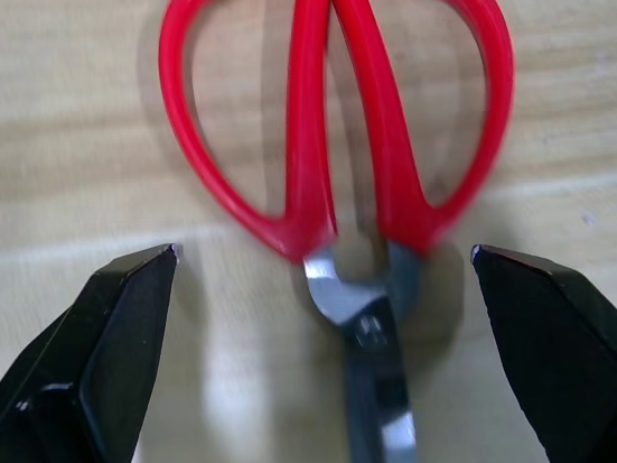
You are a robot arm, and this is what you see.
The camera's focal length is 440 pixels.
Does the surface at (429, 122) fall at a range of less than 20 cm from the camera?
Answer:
Yes.
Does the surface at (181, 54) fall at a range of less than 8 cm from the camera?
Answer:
No.
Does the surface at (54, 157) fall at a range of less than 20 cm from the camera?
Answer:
Yes.
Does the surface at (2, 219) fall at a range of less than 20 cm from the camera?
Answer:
Yes.
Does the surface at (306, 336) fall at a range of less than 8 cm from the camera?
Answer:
No.
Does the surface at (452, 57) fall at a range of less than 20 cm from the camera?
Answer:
Yes.
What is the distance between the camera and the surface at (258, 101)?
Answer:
Approx. 11.6 cm.
